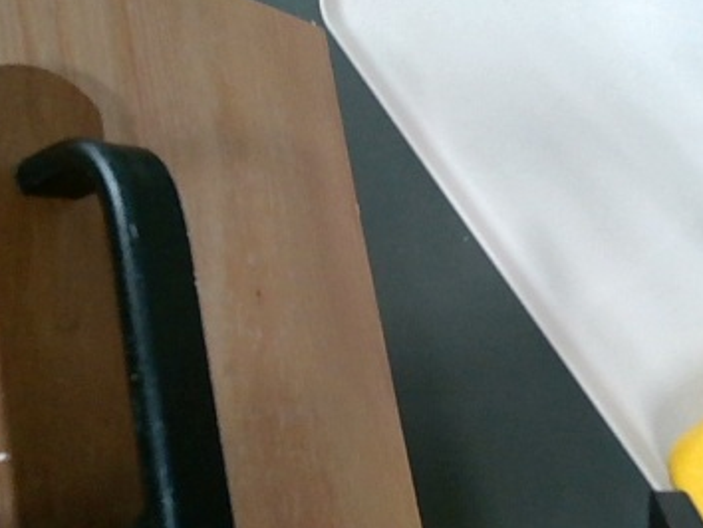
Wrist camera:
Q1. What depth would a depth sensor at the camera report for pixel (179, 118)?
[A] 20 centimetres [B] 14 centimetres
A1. A

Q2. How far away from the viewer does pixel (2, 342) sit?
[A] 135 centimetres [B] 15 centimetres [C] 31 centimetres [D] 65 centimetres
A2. B

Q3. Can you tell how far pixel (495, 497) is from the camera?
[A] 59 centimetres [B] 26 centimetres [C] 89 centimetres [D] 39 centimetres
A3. D

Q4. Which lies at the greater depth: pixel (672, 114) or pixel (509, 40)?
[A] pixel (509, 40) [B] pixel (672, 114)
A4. A

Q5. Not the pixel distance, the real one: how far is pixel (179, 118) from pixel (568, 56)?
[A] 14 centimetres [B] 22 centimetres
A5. B

